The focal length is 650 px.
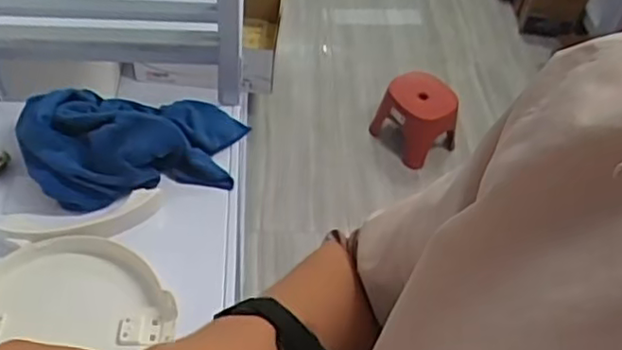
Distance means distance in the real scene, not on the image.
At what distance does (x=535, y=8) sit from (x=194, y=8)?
208.0cm

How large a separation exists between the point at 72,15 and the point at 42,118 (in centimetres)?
18.9

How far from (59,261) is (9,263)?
5.4 cm

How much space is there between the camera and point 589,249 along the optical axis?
10.68 inches

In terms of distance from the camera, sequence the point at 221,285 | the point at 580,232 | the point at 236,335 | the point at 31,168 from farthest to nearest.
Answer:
the point at 221,285 → the point at 31,168 → the point at 236,335 → the point at 580,232

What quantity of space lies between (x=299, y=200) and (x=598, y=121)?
1.846 metres

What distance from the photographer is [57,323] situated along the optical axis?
67.5 cm

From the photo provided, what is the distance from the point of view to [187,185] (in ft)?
2.706

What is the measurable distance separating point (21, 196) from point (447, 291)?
24.16 inches

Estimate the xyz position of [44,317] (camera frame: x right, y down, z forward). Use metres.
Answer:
(-0.280, 0.149, 0.675)

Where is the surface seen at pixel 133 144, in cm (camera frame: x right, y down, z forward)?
(-21.5, -3.7, 78.3)

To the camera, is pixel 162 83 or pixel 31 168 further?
pixel 162 83

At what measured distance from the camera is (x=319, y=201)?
7.006 feet

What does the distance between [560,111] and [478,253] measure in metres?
0.073

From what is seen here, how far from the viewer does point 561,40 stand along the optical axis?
8.819 feet

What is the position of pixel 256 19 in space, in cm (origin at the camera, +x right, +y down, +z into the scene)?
(-19.5, -55.6, 231.8)

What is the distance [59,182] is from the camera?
0.762m

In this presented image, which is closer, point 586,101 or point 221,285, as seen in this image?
point 586,101

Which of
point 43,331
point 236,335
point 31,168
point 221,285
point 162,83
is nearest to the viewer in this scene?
point 236,335

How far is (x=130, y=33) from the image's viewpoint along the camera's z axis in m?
0.878

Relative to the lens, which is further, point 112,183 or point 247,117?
point 247,117

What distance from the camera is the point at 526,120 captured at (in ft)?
1.002

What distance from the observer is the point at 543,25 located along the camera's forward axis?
106.21 inches
